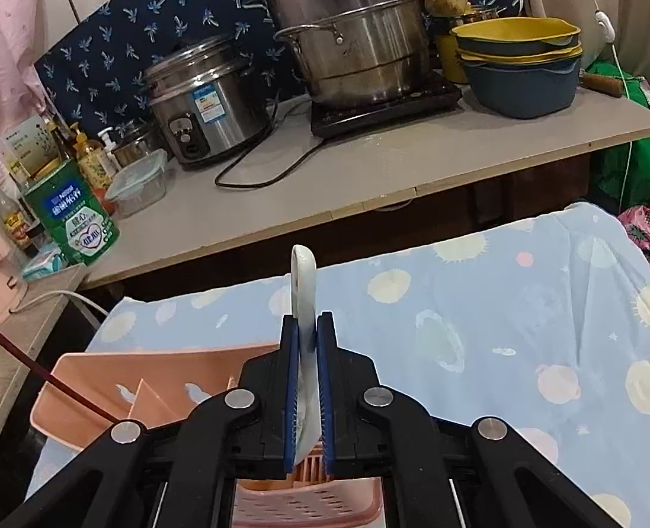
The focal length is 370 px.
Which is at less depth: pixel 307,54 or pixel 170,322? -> Pixel 170,322 is the nearer one.
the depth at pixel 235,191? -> Approximately 61.2 centimeters.
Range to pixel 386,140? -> Approximately 58.8 centimeters.
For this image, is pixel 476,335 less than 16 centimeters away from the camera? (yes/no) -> no
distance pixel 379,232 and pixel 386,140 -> Looks like 15.6 centimeters.
